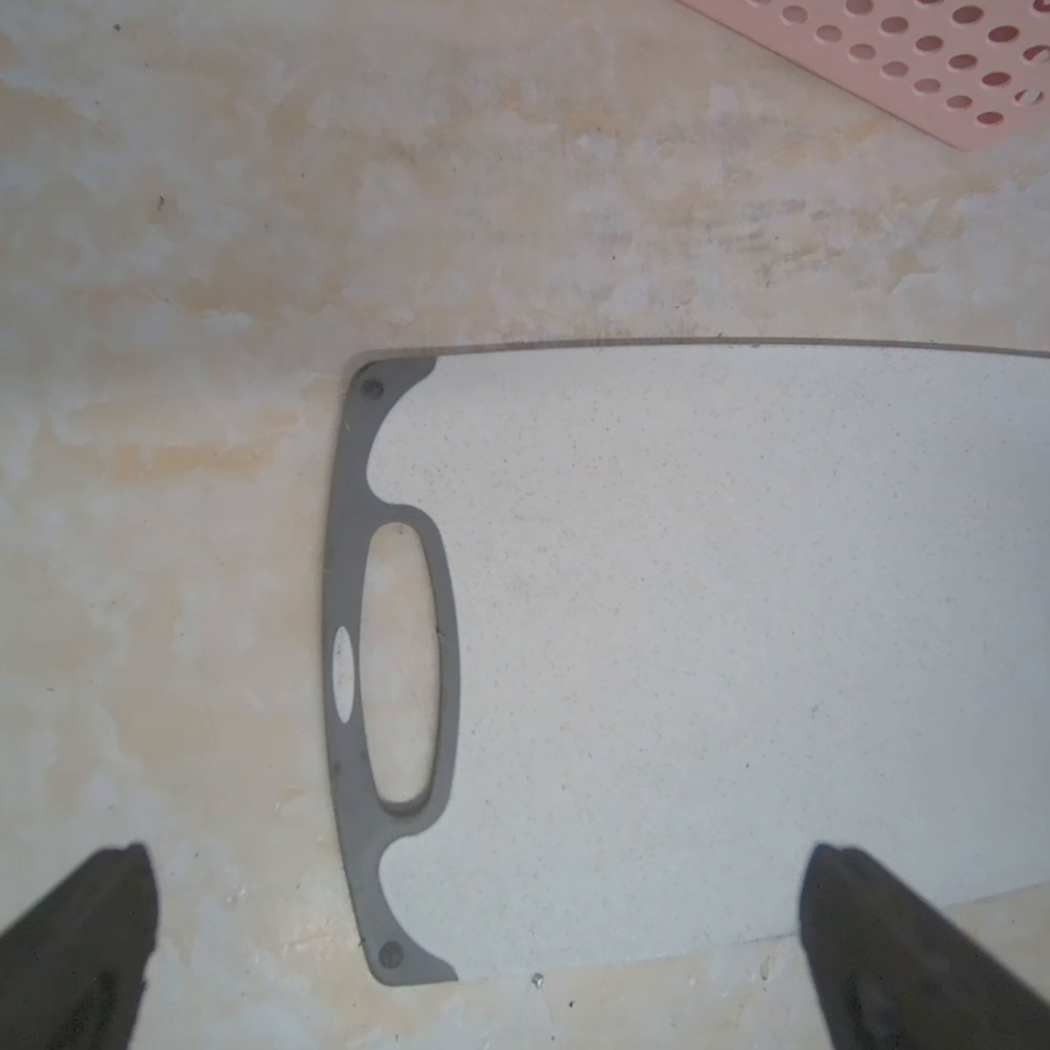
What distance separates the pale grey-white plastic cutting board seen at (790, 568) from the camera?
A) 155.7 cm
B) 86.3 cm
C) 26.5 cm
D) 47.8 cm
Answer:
C
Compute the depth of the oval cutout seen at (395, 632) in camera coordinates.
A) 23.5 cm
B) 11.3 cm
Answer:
A
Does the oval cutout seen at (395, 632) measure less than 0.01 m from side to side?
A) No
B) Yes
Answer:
A
